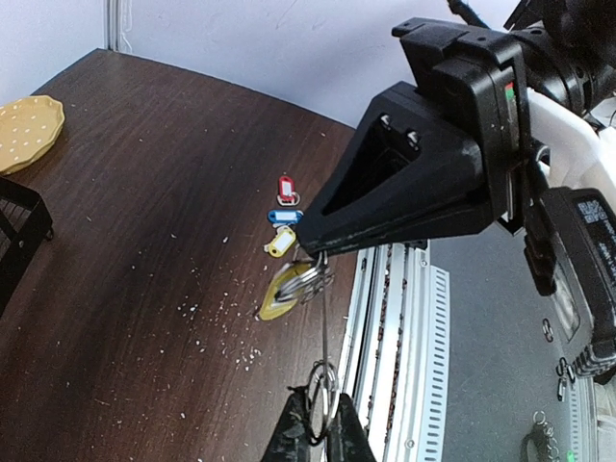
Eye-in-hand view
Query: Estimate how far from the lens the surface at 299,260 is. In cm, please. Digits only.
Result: 14.4
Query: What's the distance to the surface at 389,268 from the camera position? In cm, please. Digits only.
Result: 47.3
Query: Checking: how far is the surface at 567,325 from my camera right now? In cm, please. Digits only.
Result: 7.7
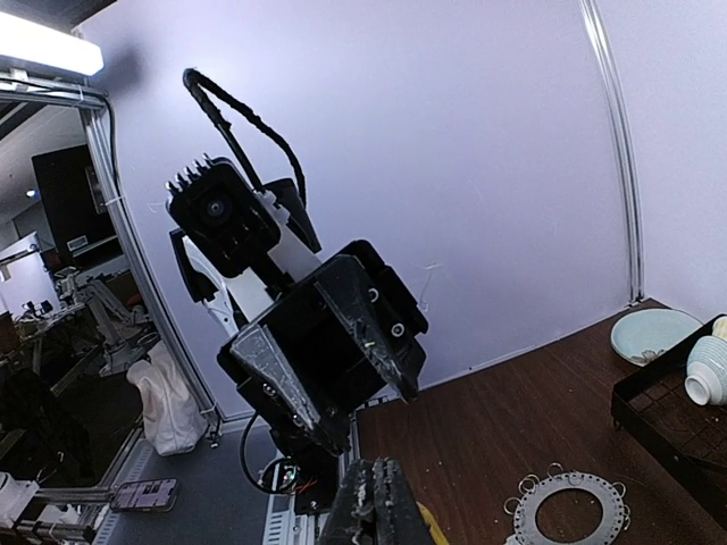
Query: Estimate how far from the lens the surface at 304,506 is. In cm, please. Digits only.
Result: 49.6
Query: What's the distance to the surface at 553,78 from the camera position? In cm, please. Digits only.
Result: 63.1
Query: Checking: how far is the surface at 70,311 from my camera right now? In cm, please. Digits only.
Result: 303.6
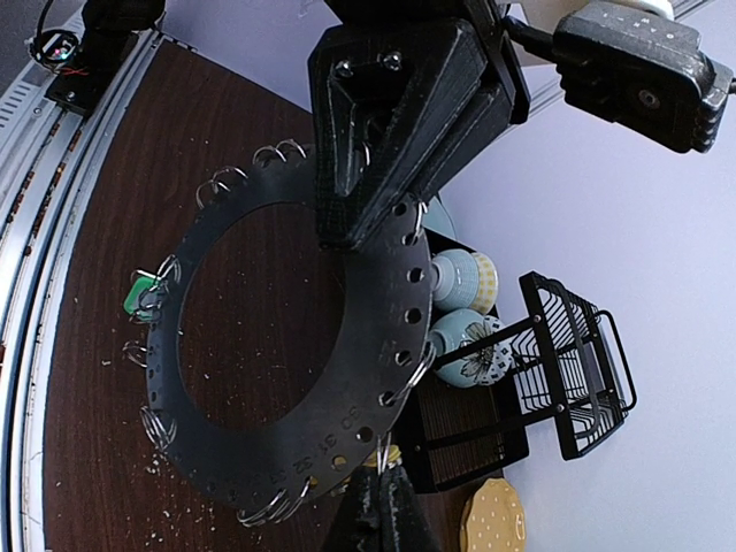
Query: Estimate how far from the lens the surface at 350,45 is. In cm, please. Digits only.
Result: 12.3
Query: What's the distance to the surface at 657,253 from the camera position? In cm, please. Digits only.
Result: 55.0
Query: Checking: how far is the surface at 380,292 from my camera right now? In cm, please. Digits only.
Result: 11.3
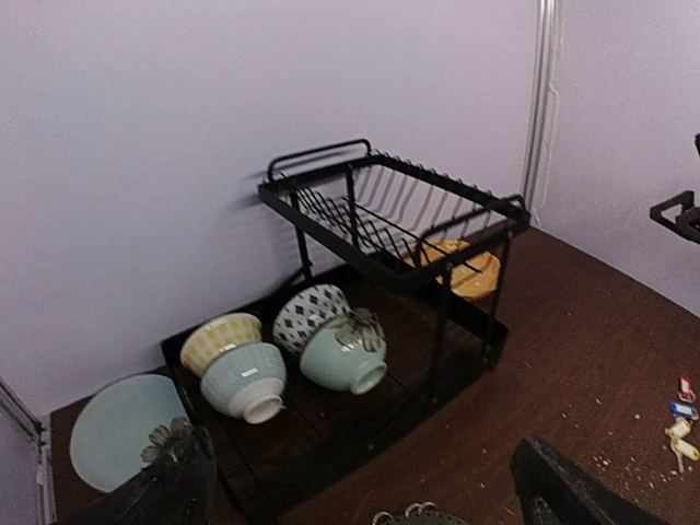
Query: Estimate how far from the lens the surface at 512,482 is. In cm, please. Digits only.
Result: 35.6
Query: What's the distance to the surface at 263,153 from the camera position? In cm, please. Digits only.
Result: 48.3
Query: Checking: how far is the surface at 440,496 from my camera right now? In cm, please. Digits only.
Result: 35.3
